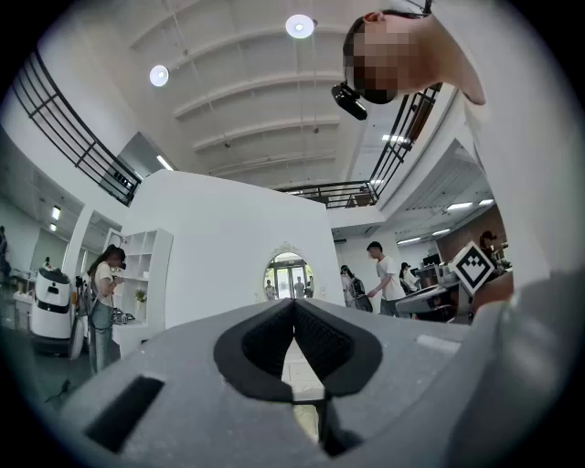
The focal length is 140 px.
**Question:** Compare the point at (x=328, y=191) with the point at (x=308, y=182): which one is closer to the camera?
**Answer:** The point at (x=328, y=191).

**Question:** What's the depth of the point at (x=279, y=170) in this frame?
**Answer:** 5.94 metres.

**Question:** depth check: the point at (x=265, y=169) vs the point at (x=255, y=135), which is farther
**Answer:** The point at (x=265, y=169).

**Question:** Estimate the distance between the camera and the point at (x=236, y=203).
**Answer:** 1.71 metres.

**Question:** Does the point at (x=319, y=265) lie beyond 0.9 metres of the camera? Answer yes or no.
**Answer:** Yes.

